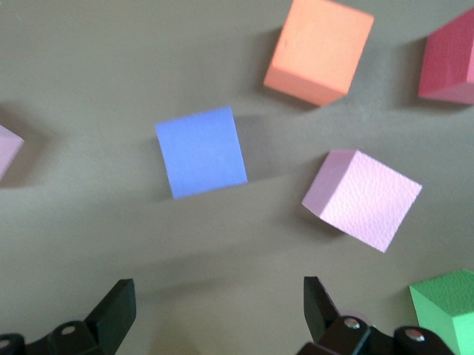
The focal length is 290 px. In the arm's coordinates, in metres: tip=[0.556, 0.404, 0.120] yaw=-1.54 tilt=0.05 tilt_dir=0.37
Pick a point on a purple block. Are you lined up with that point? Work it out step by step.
Purple block: pixel (356, 194)
Going straight down, the gripper lands at: (228, 230)
Offset right in the image ≈ 0.102 m
Offset up in the image ≈ 0.043 m
Image right, in the arm's axes = (cos(yaw), sin(yaw)) = (cos(-1.54), sin(-1.54)) = (0.031, -1.000)
Image up, in the arm's axes = (-sin(yaw), cos(yaw)) = (1.000, 0.031)
Move = offset right × image right + offset up × image up = 0.102 × (0.031, -1.000) + 0.043 × (1.000, 0.031) = (0.046, -0.101) m
Target = tip + move = (0.556, 0.404) + (0.046, -0.101) = (0.602, 0.303) m
Length of the move = √(0.046² + (-0.101)²) = 0.111 m
Lined up (within 0.02 m)? 0.111 ≥ 0.02, so no
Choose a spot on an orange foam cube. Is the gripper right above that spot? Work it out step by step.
Orange foam cube: pixel (324, 32)
Going straight down, the gripper lands at: (228, 230)
Offset right in the image ≈ 0.076 m
Offset up in the image ≈ 0.165 m
Image right, in the arm's axes = (cos(yaw), sin(yaw)) = (cos(-1.54), sin(-1.54)) = (0.031, -1.000)
Image up, in the arm's axes = (-sin(yaw), cos(yaw)) = (1.000, 0.031)
Move = offset right × image right + offset up × image up = 0.076 × (0.031, -1.000) + 0.165 × (1.000, 0.031) = (0.167, -0.071) m
Target = tip + move = (0.556, 0.404) + (0.167, -0.071) = (0.723, 0.333) m
Length of the move = √(0.167² + (-0.071)²) = 0.181 m
Lined up (within 0.02 m)? 0.181 ≥ 0.02, so no
